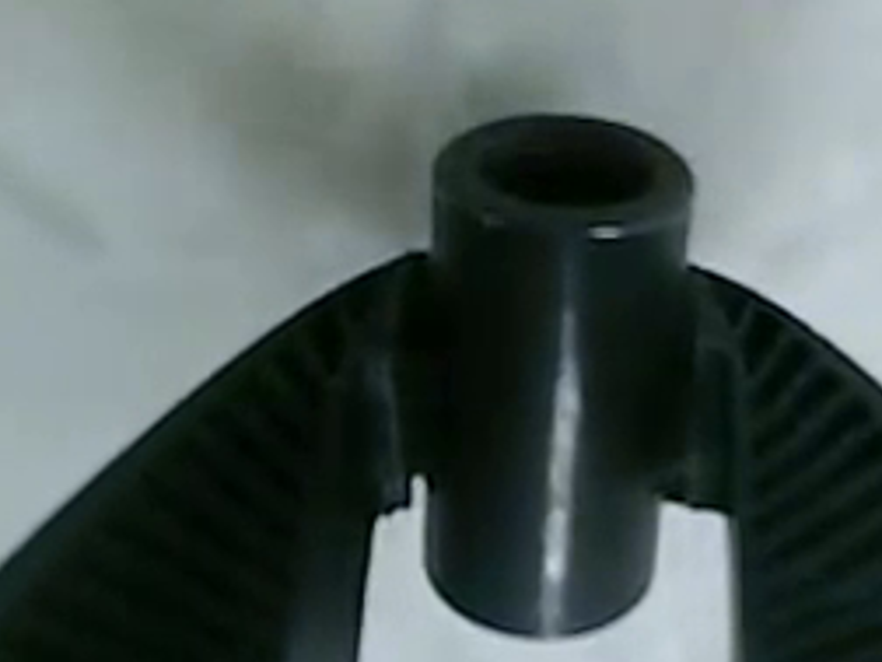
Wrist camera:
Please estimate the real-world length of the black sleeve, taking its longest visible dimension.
1.6 inches

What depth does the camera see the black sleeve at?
4.6 inches

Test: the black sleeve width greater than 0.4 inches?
Yep

